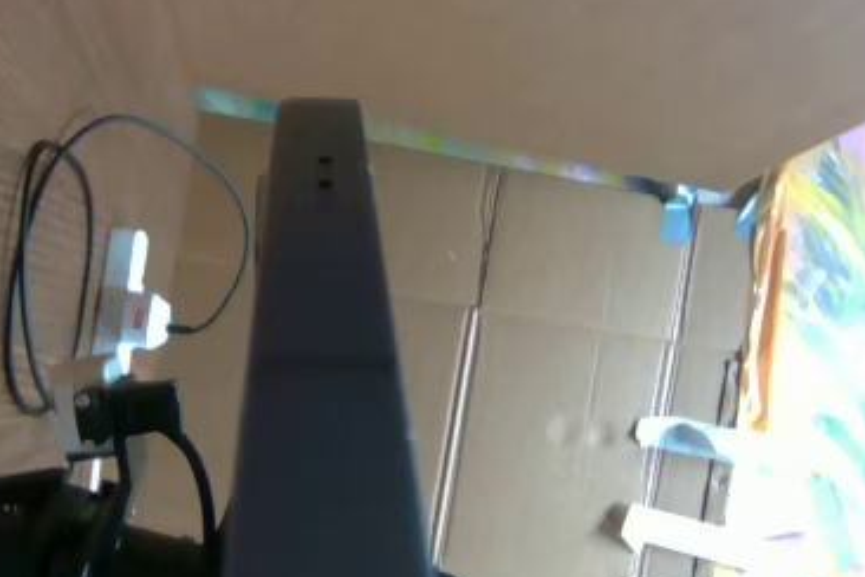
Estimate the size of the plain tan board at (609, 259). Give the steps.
Physical size ≈ 28.7 cm
Opposite edges: (492, 237), (678, 272)
Size in the image = √((678 - 492)² + (272 - 237)²) = 189 px
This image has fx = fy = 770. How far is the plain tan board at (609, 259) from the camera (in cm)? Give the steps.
Depth = focal length × physical size / size in the image = 770 × 28.7 / 189 = 116.9 cm
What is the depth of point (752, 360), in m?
1.15
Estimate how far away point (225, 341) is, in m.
1.12
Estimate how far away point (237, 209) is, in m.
1.12
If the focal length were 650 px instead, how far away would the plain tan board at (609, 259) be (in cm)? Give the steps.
Depth = focal length × physical size / size in the image = 650 × 28.7 / 189 = 98.7 cm
